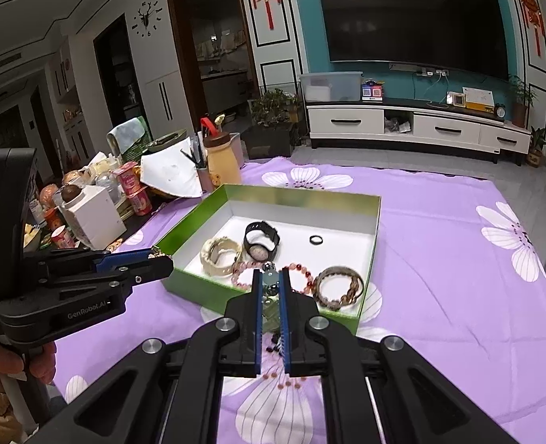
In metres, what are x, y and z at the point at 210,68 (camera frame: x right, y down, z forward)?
(-1.050, -2.557, 3.406)

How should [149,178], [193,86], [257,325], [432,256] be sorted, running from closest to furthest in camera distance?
[257,325]
[432,256]
[149,178]
[193,86]

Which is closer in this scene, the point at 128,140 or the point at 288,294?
the point at 288,294

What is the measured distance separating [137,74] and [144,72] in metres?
0.15

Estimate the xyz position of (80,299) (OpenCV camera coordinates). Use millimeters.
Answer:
(-100, 41, 93)

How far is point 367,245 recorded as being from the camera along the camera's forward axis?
34.7 centimetres

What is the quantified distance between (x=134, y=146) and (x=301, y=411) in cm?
76.3

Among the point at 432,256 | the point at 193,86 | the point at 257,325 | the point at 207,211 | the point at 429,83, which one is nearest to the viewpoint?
the point at 257,325

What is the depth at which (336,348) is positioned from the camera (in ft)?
0.22

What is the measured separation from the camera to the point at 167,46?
2016 millimetres

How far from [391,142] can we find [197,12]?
12.477ft

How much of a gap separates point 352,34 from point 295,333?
215.2cm

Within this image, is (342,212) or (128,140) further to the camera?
(128,140)

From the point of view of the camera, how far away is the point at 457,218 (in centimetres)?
35.4

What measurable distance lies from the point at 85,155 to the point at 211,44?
2856 mm

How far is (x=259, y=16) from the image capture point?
1594 millimetres

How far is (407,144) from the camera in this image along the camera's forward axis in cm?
163.2

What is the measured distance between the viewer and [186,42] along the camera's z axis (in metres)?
2.07

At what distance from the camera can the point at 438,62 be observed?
1291mm

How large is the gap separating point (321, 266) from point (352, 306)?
0.08 metres

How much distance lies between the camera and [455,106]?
1.40 m

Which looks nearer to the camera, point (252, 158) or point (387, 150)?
point (387, 150)

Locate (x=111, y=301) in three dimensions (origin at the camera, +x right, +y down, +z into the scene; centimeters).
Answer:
(-9.3, 4.7, 11.3)
